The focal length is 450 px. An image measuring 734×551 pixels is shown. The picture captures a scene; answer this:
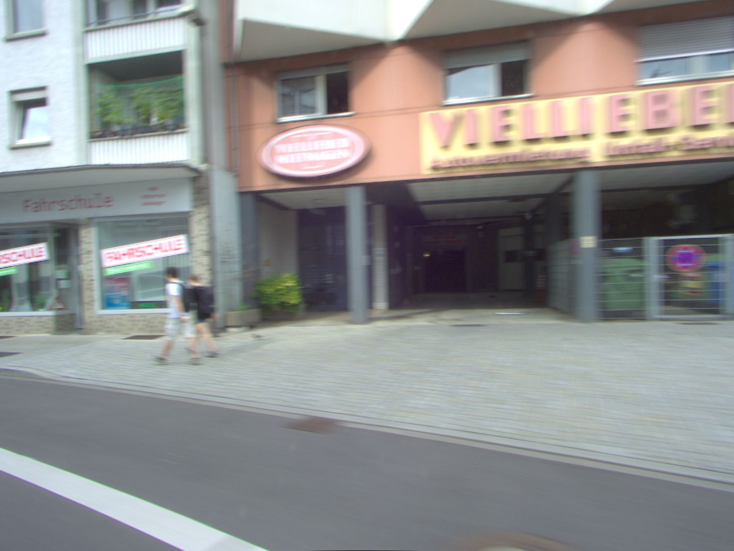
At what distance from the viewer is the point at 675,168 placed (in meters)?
11.3

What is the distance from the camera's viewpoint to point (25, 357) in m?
8.98

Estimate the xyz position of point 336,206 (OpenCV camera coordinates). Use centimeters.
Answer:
(-105, -227, 1554)

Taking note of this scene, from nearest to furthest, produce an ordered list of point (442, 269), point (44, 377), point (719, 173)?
point (44, 377) < point (719, 173) < point (442, 269)

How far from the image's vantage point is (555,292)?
1380 cm

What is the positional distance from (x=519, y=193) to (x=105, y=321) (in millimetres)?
12418

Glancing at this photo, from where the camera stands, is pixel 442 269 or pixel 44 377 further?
pixel 442 269

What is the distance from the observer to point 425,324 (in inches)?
455

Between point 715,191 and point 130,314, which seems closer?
point 130,314

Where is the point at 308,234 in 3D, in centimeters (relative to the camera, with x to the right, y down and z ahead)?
(-208, -141, 1614)

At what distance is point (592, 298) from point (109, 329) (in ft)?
39.8

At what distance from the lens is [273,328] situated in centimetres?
1134

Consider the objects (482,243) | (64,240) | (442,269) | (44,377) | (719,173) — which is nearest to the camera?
(44,377)

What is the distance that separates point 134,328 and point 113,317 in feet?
2.11

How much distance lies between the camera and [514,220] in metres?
21.0

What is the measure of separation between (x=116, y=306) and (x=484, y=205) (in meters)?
12.2

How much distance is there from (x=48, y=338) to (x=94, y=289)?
5.20 ft

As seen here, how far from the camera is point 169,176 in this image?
1106 cm

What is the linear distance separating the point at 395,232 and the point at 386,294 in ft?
11.8

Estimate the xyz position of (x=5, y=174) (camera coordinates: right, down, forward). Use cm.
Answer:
(-992, -267, 1227)

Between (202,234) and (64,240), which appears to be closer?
(202,234)

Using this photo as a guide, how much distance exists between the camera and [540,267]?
2243cm

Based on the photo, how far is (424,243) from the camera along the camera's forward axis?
26010 mm
